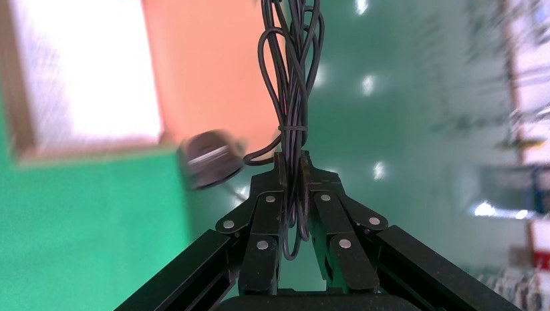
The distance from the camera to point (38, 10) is 33cm.
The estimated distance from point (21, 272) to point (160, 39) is 32cm.
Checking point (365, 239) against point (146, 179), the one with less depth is point (365, 239).
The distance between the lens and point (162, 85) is 41cm.
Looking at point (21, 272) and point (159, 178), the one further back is point (159, 178).
